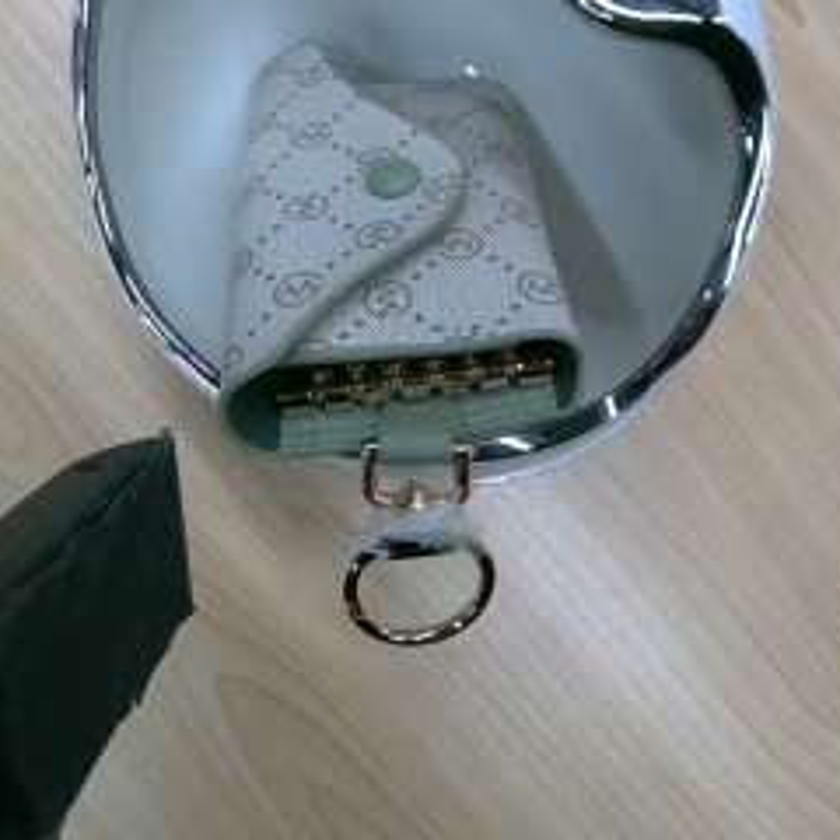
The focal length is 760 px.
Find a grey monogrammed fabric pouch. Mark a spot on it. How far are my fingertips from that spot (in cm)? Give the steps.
Where the fingertips would meet: at (517, 463), depth ≈ 11.2 cm
Grey monogrammed fabric pouch: at (400, 323), depth ≈ 12.9 cm
Ahead = object depth - fingertip depth = 12.9 - 11.2 = 1.7 cm
Right of the fingertips ≈ -1.8 cm
Down from the fingertips ≈ -2.3 cm
Distance = √(ahead² + right² + down²) = √(1.7² + (-1.8)² + (-2.3)²) = 3.4 cm
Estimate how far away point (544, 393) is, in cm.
13.8
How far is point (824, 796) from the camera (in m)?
0.24
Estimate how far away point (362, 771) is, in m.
0.21
